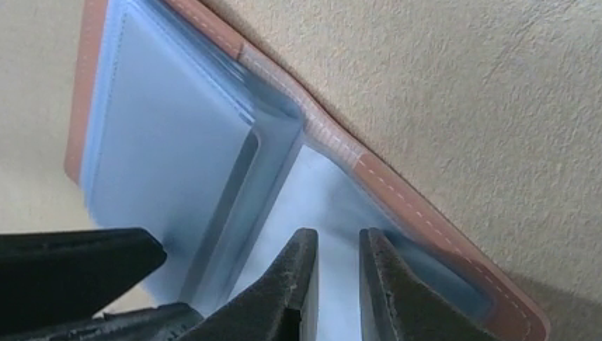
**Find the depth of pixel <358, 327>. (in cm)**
Looking through the camera, pixel <358, 327> is about 16.7 centimetres away.

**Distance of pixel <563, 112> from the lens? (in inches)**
The z-distance from the camera to pixel <563, 112> is 4.4 inches.

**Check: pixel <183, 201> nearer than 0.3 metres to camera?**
Yes.

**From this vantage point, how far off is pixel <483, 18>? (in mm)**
The camera is separated from pixel <483, 18> by 117 millimetres.

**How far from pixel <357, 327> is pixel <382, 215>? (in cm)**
The distance of pixel <382, 215> from pixel <357, 327> is about 3.8 centimetres.

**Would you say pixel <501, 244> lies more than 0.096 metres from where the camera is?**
Yes.

